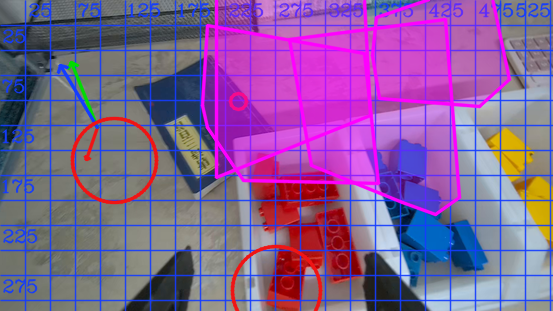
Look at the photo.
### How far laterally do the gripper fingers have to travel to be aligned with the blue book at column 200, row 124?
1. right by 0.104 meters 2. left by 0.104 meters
2. left by 0.104 meters

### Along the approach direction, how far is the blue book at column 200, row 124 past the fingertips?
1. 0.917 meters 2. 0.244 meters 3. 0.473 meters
2. 0.244 meters

